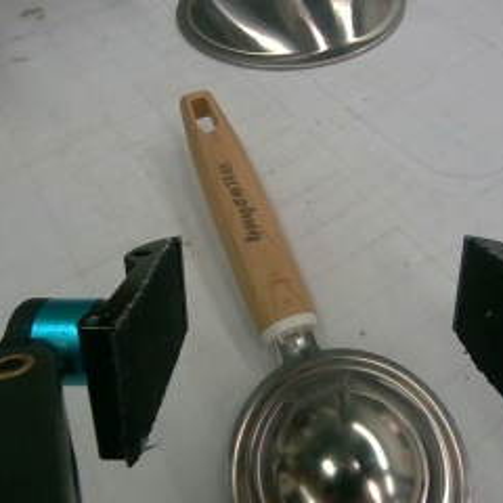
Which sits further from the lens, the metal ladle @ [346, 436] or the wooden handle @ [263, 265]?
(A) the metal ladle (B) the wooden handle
(B) the wooden handle

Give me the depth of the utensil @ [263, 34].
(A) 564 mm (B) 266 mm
(B) 266 mm

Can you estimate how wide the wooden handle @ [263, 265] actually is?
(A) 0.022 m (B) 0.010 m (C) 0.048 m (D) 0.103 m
(A) 0.022 m

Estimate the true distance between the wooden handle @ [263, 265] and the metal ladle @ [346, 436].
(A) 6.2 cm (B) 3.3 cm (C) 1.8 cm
(A) 6.2 cm

